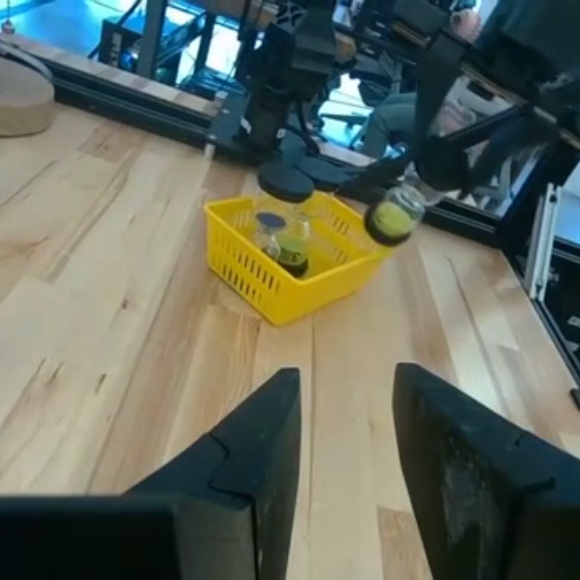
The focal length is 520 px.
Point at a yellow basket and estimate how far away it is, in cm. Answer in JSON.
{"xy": [335, 271], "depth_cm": 41.1}
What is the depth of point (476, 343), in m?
0.51
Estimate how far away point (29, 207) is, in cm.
43.8
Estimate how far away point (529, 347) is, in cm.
53.7
